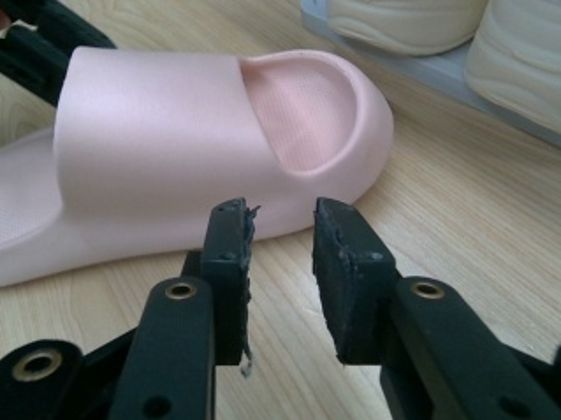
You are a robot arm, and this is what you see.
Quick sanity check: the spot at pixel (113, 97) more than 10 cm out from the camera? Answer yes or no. yes
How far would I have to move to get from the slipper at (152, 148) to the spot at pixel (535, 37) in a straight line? My estimate is 14.7 cm.
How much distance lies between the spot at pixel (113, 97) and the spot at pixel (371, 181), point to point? Estimated: 11.8 cm.
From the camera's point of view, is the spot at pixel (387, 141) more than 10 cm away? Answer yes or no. yes
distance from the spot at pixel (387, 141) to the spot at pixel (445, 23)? Just about 6.9 cm.
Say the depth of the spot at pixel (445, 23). I'd say 19.2 cm.
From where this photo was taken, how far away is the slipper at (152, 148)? Roughly 14.9 cm from the viewpoint.
